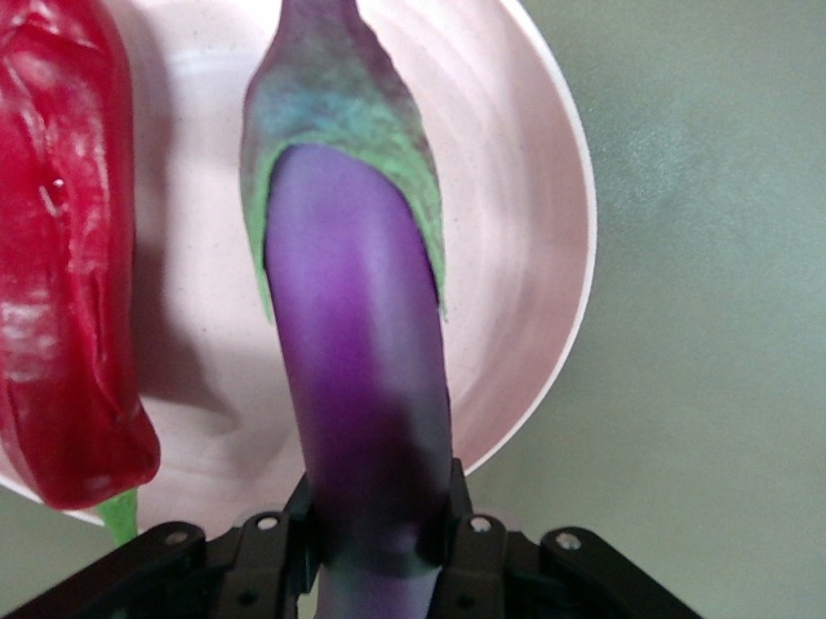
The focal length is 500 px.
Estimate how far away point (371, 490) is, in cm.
11.3
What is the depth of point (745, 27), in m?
0.148
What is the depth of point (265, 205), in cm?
9.0
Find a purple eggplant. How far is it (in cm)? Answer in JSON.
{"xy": [349, 270], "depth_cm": 9.2}
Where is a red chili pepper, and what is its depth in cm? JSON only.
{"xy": [79, 437], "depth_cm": 13.1}
